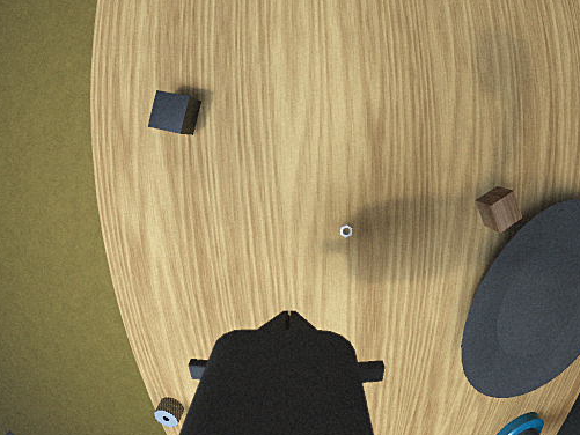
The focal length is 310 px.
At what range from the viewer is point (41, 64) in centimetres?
92.6

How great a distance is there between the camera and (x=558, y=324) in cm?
27.2

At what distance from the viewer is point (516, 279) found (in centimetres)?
26.1

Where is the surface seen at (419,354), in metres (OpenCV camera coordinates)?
(0.133, 0.144, 0.287)

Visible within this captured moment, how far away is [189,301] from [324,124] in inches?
7.98

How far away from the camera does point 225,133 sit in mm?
249

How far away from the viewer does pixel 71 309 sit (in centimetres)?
115.7

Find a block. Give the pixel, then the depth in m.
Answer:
[499, 208], 0.223 m

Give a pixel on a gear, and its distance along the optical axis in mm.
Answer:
[169,412], 294 mm

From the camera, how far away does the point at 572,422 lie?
1.192 ft

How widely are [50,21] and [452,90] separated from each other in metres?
1.524

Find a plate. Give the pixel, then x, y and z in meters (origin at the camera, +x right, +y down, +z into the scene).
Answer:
(541, 300), at (0.280, 0.096, 0.265)

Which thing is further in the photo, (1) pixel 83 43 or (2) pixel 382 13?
(1) pixel 83 43

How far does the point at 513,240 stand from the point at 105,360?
1.590 m

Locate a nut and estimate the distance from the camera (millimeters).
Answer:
(349, 233), 258 millimeters

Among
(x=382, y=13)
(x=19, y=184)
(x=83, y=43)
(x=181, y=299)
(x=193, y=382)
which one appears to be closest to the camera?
(x=382, y=13)

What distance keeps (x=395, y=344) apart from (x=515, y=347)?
0.525 ft

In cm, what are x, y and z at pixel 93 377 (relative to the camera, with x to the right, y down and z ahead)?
(-101.2, 81.5, 124.6)

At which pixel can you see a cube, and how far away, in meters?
(174, 112), 0.218 meters

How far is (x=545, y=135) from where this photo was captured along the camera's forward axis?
0.760 feet

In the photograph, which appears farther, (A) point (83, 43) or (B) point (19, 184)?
(B) point (19, 184)

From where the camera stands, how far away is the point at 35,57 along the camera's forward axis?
3.014ft
